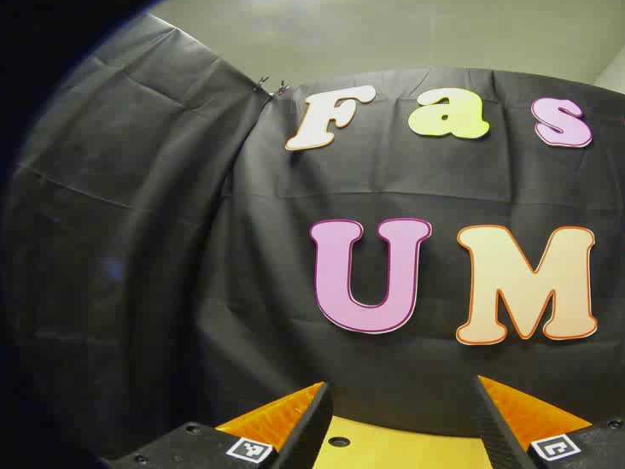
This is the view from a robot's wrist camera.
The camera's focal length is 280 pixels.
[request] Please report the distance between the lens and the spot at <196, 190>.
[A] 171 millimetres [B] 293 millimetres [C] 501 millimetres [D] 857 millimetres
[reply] [D] 857 millimetres
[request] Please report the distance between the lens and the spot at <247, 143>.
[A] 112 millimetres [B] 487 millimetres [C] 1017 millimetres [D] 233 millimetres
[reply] [C] 1017 millimetres
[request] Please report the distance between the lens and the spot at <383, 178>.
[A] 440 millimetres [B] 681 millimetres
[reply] [B] 681 millimetres
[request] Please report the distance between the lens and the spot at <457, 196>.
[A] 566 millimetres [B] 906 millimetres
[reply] [A] 566 millimetres
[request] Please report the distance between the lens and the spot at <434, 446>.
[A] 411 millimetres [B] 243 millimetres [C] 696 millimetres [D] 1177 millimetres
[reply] [A] 411 millimetres
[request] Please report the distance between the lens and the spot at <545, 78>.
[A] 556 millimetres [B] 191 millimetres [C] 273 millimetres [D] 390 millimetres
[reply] [A] 556 millimetres
